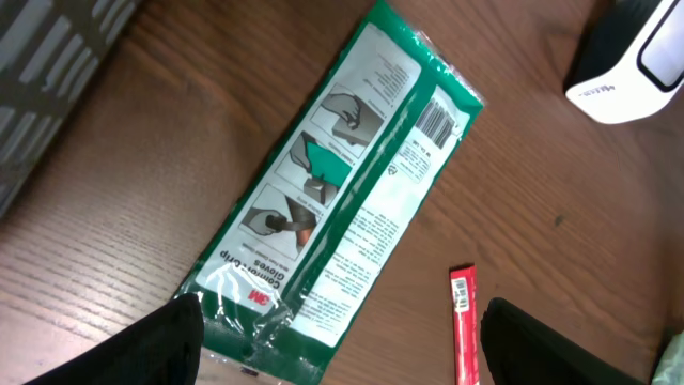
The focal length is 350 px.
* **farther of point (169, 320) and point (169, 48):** Point (169, 48).
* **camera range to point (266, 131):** 27 cm.
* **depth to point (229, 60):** 25 cm.
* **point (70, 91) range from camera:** 19 cm.
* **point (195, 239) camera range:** 25 cm.
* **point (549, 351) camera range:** 7 cm.
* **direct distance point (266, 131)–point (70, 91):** 12 cm.
